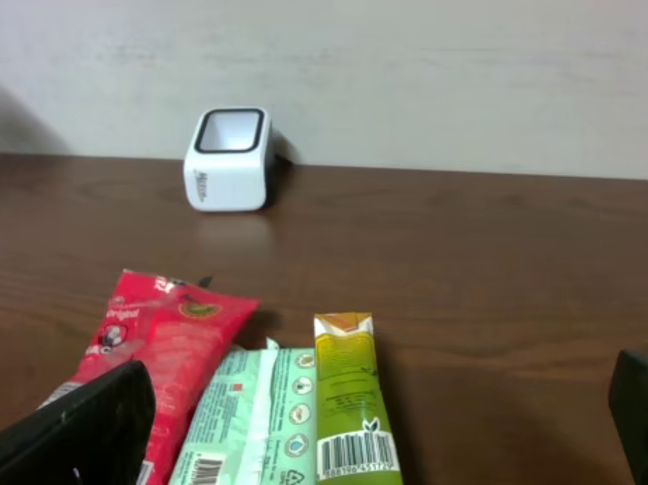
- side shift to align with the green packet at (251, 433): left 3 in
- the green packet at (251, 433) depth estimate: 10 in
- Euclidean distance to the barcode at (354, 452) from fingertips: 5 in
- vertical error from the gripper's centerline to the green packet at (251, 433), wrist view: down 5 in
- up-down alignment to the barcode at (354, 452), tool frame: down 4 in
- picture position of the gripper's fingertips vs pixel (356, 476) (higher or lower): higher
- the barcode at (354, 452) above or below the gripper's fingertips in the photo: below
